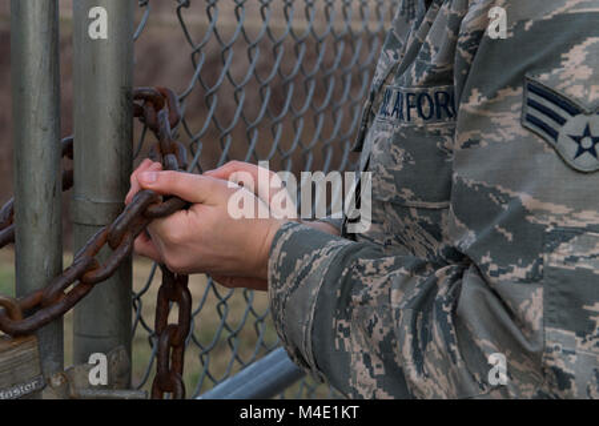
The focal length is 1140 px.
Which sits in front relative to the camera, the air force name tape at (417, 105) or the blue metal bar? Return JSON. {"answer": "air force name tape"}
